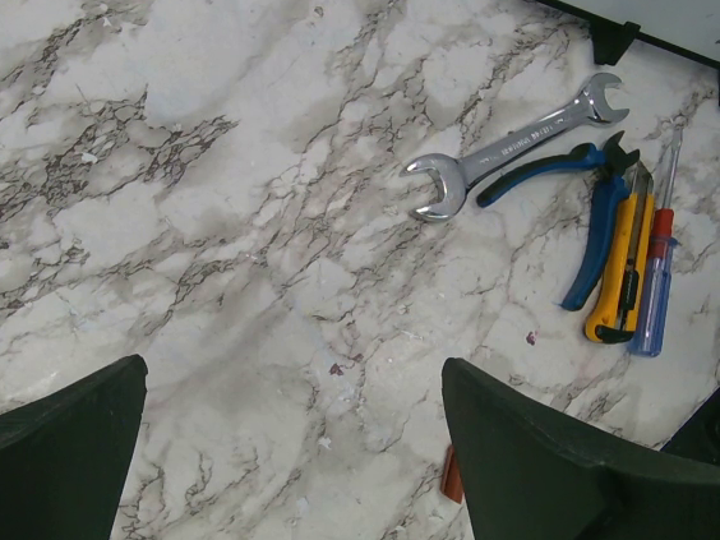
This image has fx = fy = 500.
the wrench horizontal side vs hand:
right
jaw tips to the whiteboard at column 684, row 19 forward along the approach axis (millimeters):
333
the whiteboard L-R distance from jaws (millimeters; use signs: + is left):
-292
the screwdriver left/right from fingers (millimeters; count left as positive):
-260
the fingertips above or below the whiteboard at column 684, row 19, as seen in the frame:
below
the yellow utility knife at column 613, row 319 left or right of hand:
right
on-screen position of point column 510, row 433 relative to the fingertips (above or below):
below
